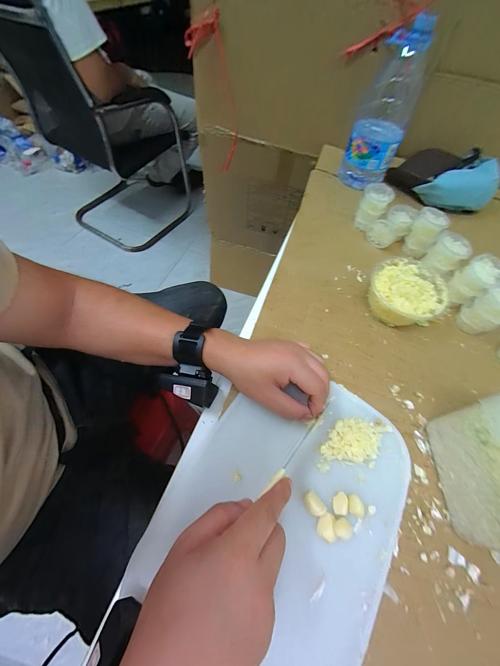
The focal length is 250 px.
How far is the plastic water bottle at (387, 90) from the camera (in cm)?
49.0
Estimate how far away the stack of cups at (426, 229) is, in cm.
44.7
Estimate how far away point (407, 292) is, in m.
0.35
